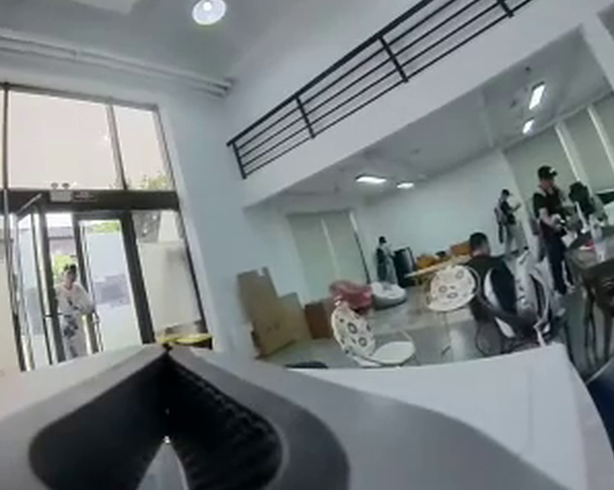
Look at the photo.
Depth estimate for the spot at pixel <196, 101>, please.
The depth is 4.90 meters.

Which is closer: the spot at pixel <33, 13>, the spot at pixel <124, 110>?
I'd say the spot at pixel <33, 13>.

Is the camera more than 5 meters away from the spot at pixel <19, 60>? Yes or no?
no

